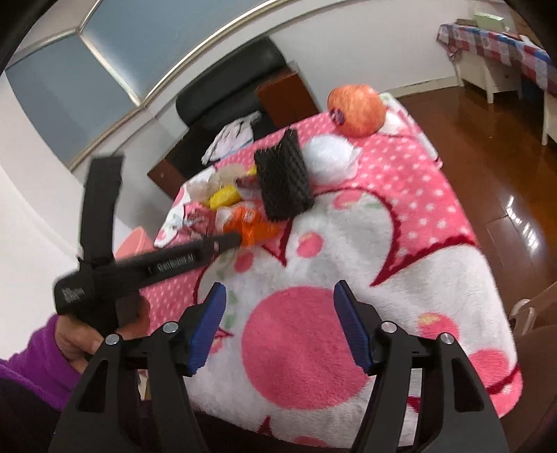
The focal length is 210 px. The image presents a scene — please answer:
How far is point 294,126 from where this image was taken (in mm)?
365

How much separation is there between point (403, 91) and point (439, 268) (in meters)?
1.669

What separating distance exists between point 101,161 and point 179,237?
277 millimetres

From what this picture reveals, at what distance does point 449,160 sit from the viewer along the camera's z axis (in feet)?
2.360

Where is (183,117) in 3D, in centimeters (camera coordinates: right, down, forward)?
(-66.8, -78.1, 123.6)

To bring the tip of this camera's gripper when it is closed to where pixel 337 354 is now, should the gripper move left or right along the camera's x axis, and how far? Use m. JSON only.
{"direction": "right", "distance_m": 0.038}

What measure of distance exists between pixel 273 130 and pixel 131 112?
1.282 meters

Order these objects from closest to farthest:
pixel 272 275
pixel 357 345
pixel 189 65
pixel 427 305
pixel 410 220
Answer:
pixel 357 345
pixel 427 305
pixel 410 220
pixel 272 275
pixel 189 65

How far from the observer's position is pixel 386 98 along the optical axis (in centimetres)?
29.1

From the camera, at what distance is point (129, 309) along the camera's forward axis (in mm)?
121

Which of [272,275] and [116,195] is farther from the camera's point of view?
[272,275]

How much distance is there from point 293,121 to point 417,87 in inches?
47.19

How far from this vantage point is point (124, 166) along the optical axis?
45.91 inches

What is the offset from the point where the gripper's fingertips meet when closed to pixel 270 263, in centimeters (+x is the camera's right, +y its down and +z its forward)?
(-1.0, -0.3, 8.6)

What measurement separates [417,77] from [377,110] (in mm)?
1525

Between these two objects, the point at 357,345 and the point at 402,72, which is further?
the point at 402,72

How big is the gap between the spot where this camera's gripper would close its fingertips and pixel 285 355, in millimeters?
60

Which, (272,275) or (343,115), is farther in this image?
(343,115)

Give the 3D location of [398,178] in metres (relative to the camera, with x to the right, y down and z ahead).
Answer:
(0.119, -0.051, 0.186)

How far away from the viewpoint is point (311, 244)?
20.2cm

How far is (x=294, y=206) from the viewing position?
21.6cm

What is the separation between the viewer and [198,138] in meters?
1.171

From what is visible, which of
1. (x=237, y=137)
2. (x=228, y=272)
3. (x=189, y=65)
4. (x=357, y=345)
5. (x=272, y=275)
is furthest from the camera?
(x=189, y=65)

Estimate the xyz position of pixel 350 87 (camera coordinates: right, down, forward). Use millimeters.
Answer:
(97, -194, 233)

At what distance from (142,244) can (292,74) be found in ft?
2.332

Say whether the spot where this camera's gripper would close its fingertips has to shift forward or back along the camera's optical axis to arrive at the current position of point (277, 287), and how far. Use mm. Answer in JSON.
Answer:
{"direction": "forward", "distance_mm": 61}

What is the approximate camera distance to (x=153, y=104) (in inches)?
51.96
